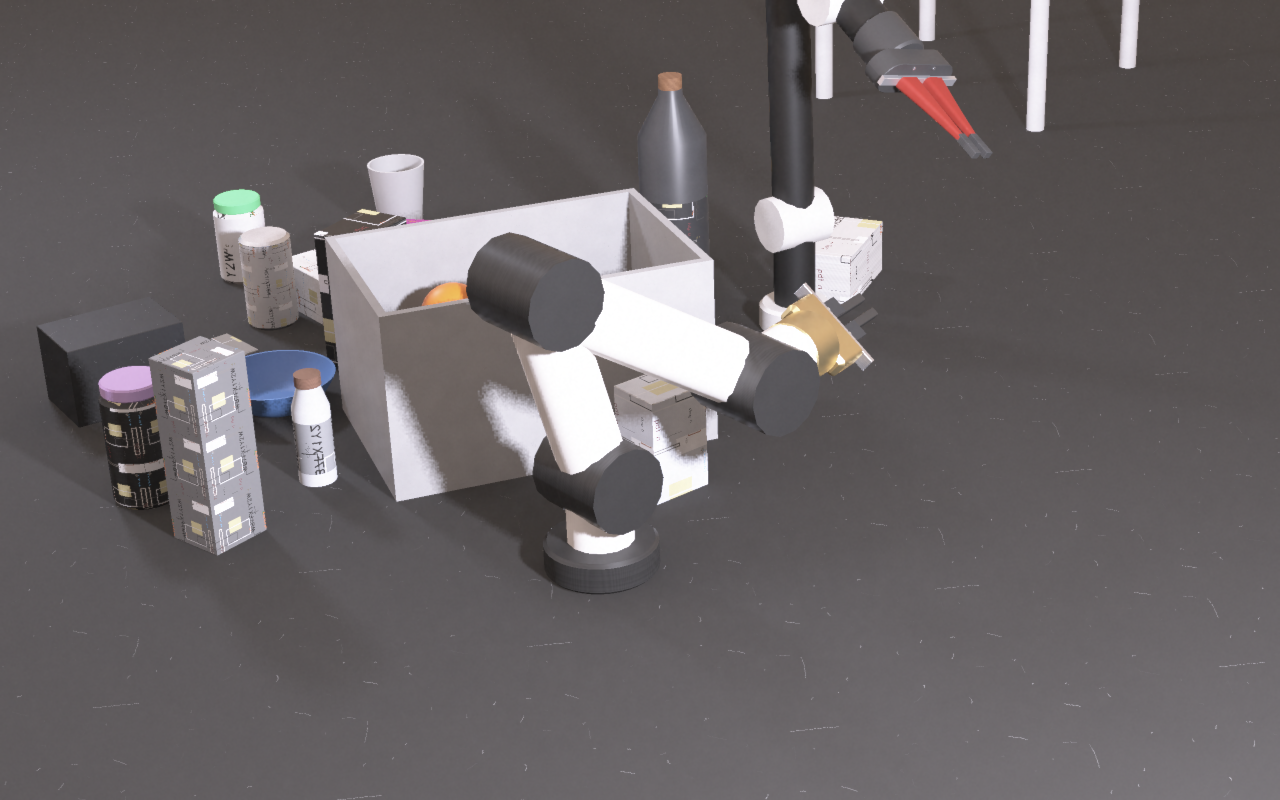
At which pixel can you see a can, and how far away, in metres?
(268, 278), 2.841 metres

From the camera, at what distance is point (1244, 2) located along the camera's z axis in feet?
13.49

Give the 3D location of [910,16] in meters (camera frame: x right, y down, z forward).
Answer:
(0.503, -0.714, 4.113)

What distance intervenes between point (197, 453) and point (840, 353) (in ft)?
2.22

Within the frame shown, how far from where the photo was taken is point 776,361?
2166 mm

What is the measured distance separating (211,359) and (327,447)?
227 millimetres

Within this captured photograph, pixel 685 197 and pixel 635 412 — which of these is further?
pixel 685 197

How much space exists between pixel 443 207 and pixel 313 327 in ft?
1.50

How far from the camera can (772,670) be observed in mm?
2086

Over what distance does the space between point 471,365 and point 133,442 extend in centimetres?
37.5

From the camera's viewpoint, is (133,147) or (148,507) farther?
(133,147)

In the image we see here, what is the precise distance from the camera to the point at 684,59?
3.92 m

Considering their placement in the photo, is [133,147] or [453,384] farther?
[133,147]

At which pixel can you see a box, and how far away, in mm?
(665, 430), 2368 mm

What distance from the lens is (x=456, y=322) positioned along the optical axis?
7.765ft

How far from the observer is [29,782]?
77.39 inches

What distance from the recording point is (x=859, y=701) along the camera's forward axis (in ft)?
6.67

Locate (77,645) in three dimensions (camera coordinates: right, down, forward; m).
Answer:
(-0.554, 0.242, 2.176)

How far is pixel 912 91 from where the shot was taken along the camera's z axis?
2.41m
